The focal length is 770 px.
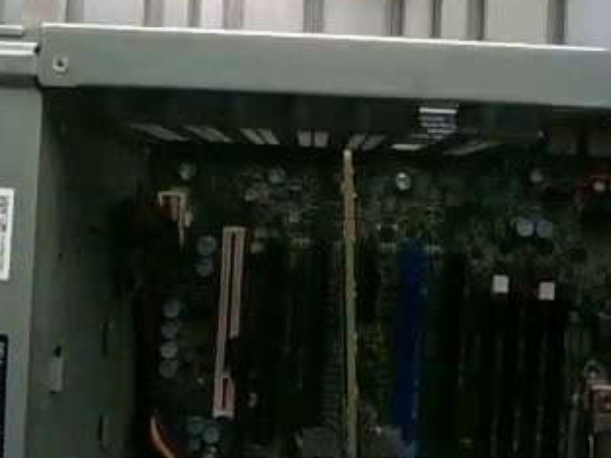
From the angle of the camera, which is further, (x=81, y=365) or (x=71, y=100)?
(x=81, y=365)

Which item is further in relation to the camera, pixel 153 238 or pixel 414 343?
pixel 414 343

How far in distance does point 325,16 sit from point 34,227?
206mm

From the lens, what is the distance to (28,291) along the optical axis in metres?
0.22

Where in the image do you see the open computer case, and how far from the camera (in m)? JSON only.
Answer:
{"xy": [459, 65], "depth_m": 0.207}

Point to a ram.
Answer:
(352, 312)

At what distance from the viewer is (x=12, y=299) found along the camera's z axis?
216mm

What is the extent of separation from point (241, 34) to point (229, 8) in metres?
0.17

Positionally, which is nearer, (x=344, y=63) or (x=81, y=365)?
(x=344, y=63)

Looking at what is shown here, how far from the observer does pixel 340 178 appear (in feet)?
1.17

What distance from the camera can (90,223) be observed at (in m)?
0.27

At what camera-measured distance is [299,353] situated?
361mm

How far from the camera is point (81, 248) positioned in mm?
259

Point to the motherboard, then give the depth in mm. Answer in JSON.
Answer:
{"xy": [537, 273], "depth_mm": 353}

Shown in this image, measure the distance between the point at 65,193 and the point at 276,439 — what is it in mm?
176

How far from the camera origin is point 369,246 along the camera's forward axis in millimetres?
359

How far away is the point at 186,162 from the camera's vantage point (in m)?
0.36

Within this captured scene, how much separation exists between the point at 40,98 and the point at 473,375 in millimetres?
236

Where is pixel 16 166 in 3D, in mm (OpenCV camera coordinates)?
(-81, -18, 214)

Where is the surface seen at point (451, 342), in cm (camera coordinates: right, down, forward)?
(6.8, 5.2, 35.9)
